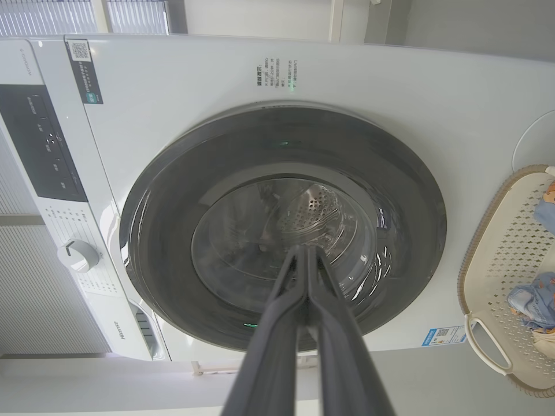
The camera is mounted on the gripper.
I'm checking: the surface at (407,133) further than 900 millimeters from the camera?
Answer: no
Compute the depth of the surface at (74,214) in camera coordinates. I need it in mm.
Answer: 435 millimeters
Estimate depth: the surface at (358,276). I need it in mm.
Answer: 519 millimeters
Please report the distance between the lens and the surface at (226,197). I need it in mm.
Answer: 416 millimeters
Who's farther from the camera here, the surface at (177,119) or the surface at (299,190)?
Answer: the surface at (299,190)
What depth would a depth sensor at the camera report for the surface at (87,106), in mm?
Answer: 356 millimeters
